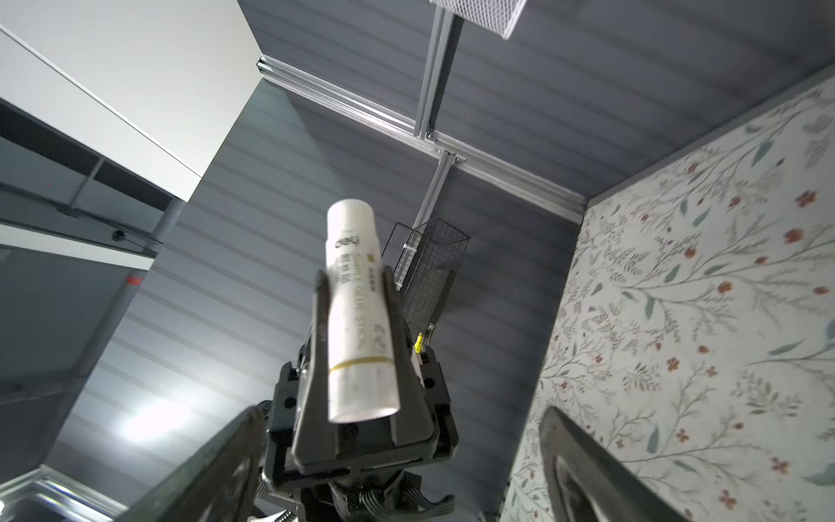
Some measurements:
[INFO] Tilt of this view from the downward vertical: 88°
